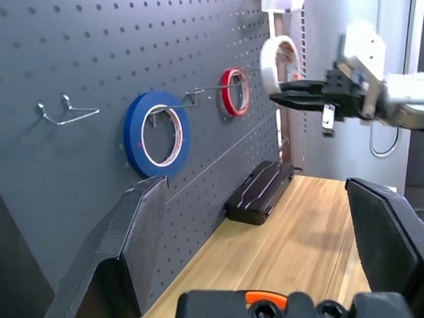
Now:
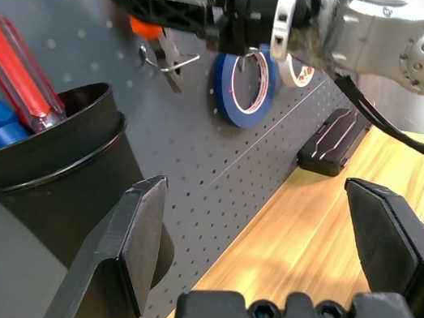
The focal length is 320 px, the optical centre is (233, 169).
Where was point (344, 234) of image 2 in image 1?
[269, 280]
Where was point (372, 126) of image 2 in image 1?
[295, 175]
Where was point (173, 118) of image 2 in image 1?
[78, 172]
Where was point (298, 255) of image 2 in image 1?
hidden
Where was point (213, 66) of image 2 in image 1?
[122, 122]
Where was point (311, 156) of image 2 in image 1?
[237, 207]
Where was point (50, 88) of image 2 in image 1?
out of view
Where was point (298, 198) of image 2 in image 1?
[225, 249]
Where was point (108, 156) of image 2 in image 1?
out of view
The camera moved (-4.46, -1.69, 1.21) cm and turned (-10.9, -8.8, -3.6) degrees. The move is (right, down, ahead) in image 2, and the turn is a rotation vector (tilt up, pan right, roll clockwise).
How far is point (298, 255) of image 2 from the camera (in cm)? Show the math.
Same point in image 1: hidden, so can't triangulate
Depth ≈ 44.6 cm
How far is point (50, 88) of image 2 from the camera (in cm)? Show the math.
Same point in image 1: out of view, so can't triangulate
Depth ≈ 18.9 cm
